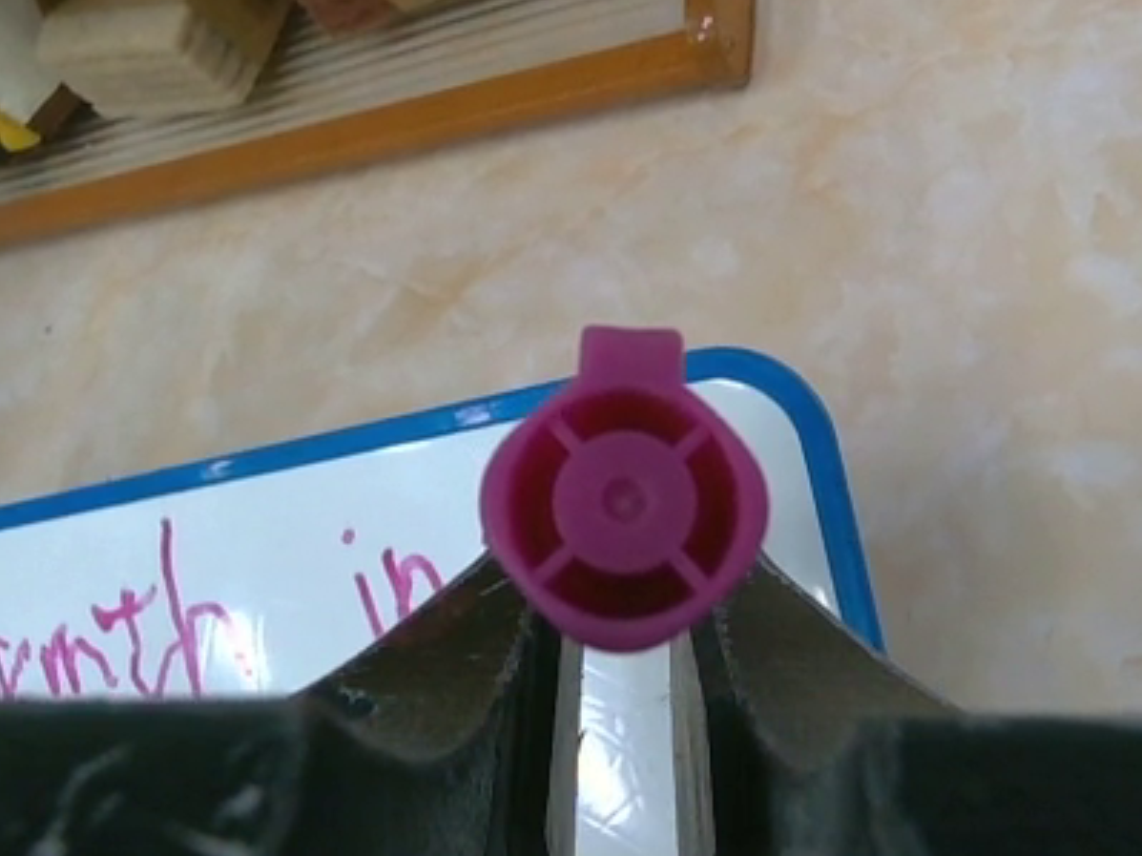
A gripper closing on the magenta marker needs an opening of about 1.6 cm.
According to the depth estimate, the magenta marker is 7.2 cm from the camera.
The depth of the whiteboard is 24.1 cm.
